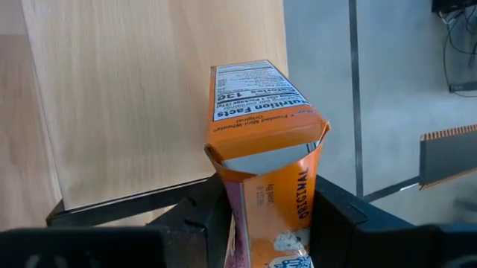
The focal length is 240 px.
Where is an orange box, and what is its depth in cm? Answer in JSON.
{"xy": [269, 129], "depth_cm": 7.0}
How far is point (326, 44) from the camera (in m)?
1.56
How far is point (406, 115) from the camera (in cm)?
201.1
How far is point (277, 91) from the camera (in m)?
0.10
